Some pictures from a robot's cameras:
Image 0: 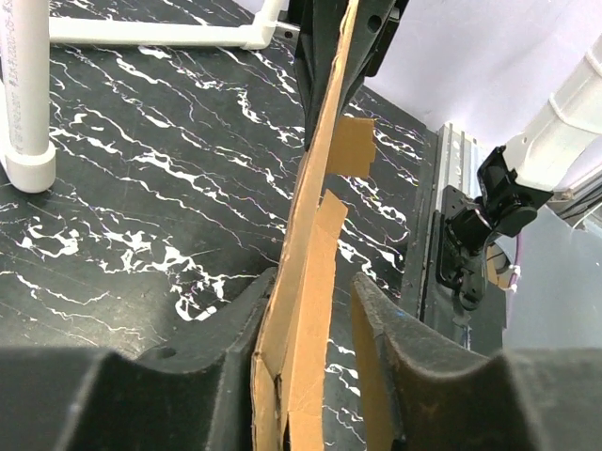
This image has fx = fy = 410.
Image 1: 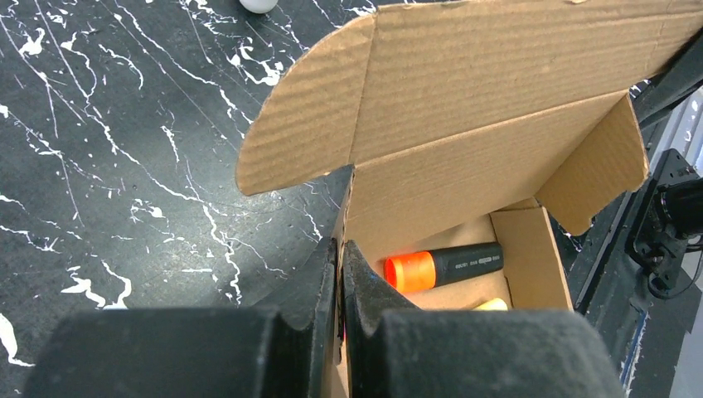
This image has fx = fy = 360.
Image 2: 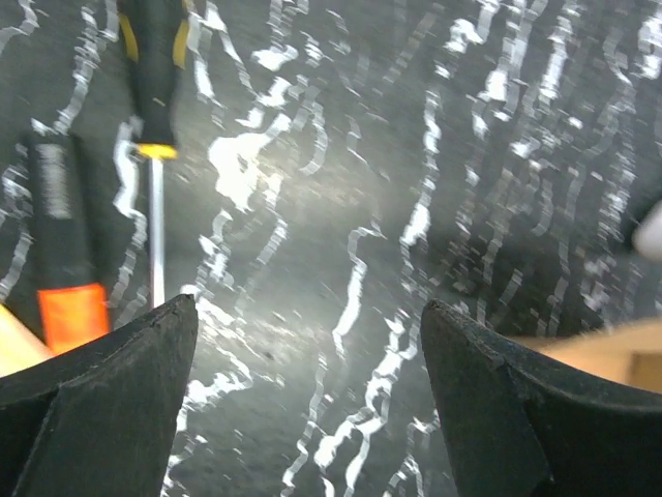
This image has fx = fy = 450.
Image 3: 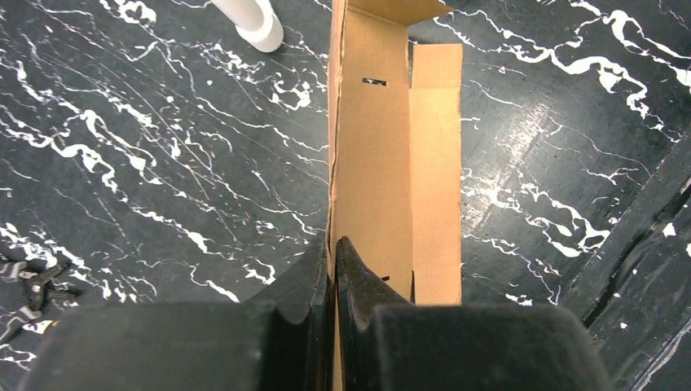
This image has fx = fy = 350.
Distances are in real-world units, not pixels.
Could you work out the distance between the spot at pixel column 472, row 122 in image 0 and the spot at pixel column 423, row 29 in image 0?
20 centimeters or so.
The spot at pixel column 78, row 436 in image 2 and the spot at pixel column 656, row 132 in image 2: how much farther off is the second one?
30 centimeters farther.
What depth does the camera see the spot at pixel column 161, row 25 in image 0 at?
About 53 centimeters.
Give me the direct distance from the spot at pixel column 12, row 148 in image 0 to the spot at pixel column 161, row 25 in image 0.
Straight line: 29 centimeters.
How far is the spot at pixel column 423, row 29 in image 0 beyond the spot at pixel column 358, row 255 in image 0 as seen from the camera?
Just about 19 centimeters.
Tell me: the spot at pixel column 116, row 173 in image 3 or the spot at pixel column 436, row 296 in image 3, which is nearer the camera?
The spot at pixel column 436, row 296 in image 3, I think.
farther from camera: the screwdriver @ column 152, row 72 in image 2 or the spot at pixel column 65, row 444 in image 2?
Probably the screwdriver @ column 152, row 72 in image 2.
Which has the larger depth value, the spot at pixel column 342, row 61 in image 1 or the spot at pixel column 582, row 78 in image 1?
The spot at pixel column 582, row 78 in image 1 is farther.
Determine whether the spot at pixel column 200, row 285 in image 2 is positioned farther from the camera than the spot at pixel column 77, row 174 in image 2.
yes
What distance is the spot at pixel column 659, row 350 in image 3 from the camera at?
That's 33 centimeters.
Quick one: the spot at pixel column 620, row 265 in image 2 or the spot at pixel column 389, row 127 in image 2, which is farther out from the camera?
the spot at pixel column 620, row 265 in image 2
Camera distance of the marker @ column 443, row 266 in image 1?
Around 26 centimeters.
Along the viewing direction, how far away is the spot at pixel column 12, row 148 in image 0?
Its depth is about 32 centimeters.
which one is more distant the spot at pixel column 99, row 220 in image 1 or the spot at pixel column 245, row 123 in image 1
Farther: the spot at pixel column 245, row 123 in image 1
